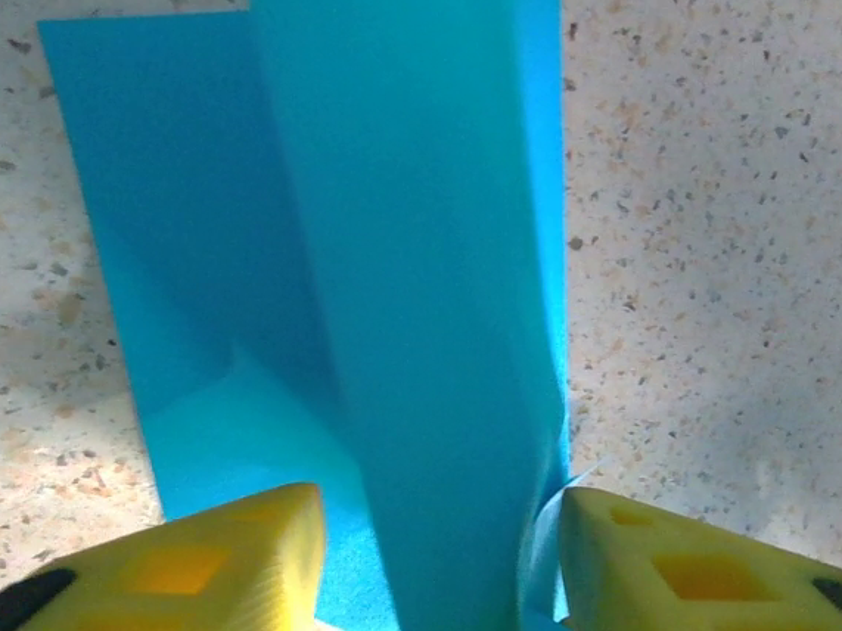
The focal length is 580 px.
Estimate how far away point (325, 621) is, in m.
0.13
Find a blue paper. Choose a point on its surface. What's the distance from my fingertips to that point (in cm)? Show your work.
Where the fingertips would meet: pixel (439, 516), depth ≈ 9.3 cm
Blue paper: pixel (322, 173), depth ≈ 11.4 cm
Ahead = object depth − fingertip depth = 11.4 − 9.3 = 2.1 cm
Right of the fingertips ≈ -2.3 cm
Down from the fingertips ≈ -6.1 cm
Total distance = √(ahead² + right² + down²) = √(2.1² + (-2.3)² + (-6.1)²) = 6.8 cm
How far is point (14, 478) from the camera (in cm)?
10.6
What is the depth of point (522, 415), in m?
0.14
